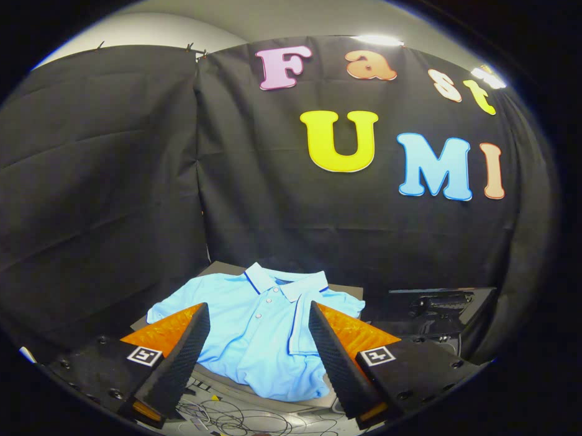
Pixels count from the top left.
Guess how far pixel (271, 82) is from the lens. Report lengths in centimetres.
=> 68.4
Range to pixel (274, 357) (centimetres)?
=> 19.7
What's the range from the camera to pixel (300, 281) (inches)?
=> 15.3
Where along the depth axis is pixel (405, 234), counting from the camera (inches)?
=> 31.2
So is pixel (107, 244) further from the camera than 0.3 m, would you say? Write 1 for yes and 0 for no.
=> 1
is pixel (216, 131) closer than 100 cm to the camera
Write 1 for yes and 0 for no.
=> 1
